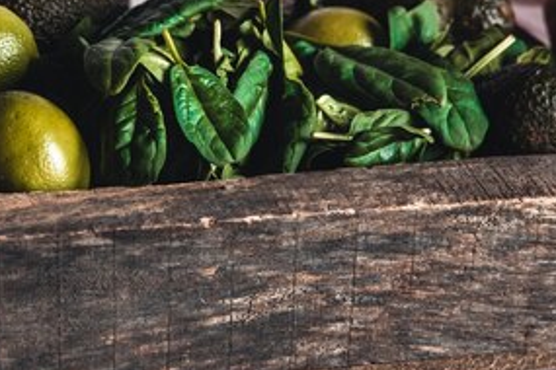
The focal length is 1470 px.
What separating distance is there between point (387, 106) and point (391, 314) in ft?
0.36

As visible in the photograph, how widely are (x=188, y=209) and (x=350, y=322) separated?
108 mm

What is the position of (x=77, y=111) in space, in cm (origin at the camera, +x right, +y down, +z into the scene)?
(-11, -4, 77)

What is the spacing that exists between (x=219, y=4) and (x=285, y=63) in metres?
0.05

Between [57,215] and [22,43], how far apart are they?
0.50ft

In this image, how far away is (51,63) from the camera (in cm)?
80

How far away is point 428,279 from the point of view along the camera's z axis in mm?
743

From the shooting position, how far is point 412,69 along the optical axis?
2.59 ft

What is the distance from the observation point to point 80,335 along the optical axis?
0.69 metres

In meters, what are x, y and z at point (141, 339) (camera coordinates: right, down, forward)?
(-0.07, 0.07, 0.70)

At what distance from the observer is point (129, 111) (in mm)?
727

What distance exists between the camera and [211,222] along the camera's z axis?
0.69m

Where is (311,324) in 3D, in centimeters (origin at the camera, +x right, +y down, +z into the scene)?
(2, 7, 73)

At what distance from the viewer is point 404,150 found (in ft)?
2.53

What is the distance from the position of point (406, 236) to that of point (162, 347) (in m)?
0.13

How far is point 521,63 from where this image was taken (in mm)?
861

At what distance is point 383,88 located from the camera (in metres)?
0.77

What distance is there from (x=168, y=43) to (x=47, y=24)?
0.36 ft
